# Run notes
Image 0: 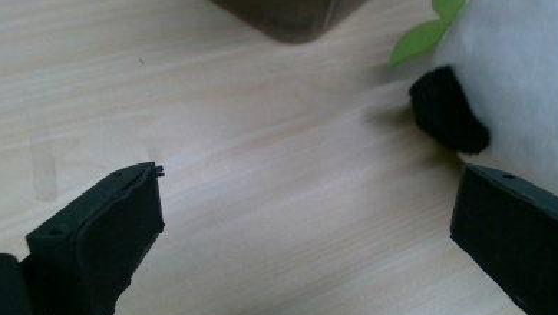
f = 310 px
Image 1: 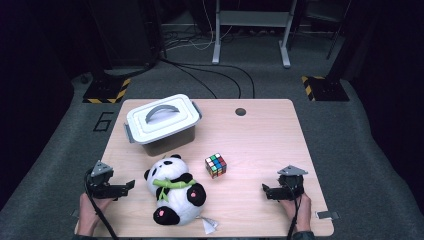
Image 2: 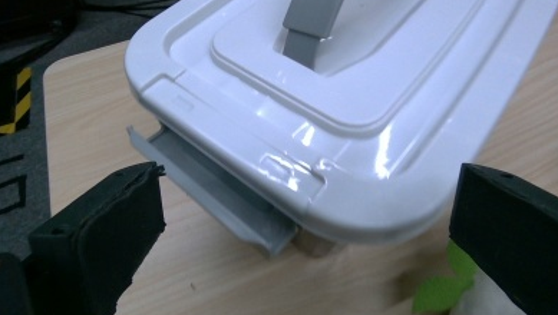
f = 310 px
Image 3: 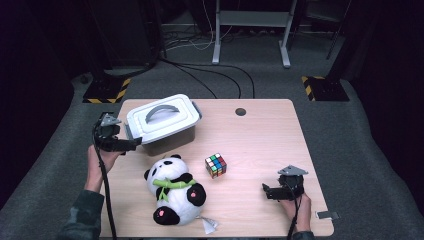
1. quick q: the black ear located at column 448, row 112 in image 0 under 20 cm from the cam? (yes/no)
yes
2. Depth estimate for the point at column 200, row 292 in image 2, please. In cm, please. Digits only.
21.9
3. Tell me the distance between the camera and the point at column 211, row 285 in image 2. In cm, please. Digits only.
22.2
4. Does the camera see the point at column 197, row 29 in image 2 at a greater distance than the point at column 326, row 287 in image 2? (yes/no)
no
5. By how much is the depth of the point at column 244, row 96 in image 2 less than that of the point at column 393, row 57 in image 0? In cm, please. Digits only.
2.3
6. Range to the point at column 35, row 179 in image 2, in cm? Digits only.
98.2
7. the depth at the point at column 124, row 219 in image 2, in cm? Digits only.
7.1
